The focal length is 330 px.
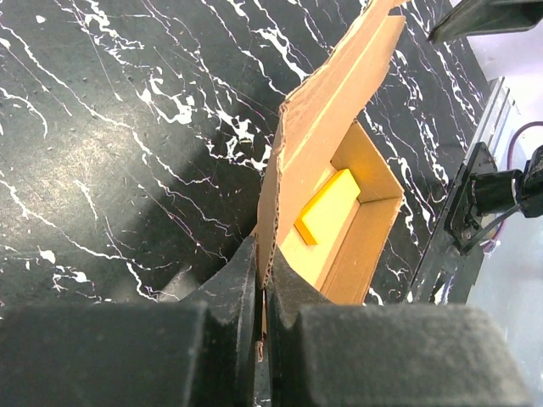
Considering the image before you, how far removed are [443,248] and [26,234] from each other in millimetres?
470

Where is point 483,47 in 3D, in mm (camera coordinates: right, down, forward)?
(399, -291, 602)

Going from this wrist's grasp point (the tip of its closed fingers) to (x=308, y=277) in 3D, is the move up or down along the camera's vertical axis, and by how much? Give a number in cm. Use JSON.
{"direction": "down", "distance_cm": 4.5}

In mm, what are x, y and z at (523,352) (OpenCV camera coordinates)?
(457, 259, 581)

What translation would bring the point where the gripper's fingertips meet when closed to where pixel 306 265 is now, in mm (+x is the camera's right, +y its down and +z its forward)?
(38, 34, 147)

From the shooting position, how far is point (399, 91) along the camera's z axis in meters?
0.431

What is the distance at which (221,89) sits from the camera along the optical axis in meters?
0.276

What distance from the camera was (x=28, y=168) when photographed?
194 mm

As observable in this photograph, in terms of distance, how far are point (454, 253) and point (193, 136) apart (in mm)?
410

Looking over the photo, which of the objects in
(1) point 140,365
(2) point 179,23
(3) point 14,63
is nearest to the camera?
(1) point 140,365

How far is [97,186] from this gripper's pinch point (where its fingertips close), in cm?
12.9

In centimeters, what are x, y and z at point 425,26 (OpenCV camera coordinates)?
(23.9, -26.7, 49.1)

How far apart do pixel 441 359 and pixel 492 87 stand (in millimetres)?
758

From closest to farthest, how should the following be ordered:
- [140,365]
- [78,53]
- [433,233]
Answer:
1. [140,365]
2. [78,53]
3. [433,233]

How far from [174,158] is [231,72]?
0.095 meters

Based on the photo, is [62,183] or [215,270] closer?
[62,183]

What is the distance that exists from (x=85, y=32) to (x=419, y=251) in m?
0.414

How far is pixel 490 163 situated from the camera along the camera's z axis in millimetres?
561

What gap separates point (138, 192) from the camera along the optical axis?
229 millimetres

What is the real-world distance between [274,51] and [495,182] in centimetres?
38.3

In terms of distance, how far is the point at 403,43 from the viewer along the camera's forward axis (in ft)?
1.475

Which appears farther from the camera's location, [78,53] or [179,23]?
[179,23]

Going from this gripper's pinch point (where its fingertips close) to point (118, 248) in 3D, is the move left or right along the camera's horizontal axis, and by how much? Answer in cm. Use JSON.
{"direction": "left", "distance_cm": 9.5}

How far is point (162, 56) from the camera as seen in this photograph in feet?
0.816

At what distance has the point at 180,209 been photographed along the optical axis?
0.805 feet

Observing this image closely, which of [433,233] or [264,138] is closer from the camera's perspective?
[264,138]

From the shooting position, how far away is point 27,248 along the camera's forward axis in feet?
0.623
